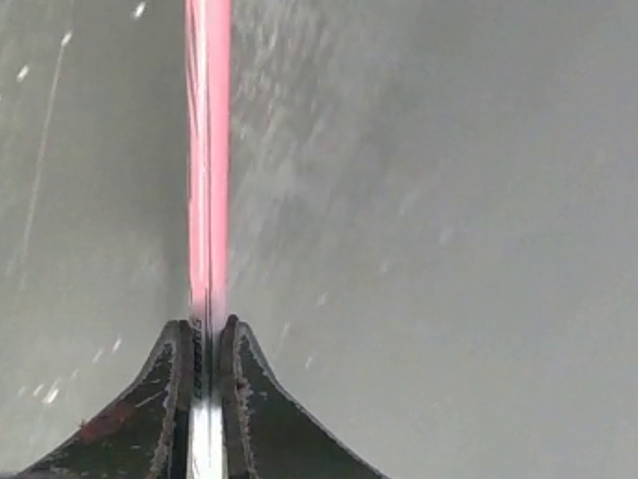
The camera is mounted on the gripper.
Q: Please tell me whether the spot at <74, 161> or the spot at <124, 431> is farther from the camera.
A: The spot at <74, 161>.
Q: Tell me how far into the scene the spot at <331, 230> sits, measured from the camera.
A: Approximately 17.8 centimeters.
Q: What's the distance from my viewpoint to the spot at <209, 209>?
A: Approximately 16.5 centimeters.
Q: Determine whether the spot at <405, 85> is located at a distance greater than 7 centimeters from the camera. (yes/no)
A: Yes.
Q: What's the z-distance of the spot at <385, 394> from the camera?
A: Approximately 20.8 centimeters.
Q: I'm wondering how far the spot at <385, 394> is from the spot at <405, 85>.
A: Approximately 9.0 centimeters.
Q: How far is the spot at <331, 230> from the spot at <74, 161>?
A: Approximately 6.3 centimeters.
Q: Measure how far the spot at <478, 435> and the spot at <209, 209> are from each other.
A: Approximately 11.6 centimeters.
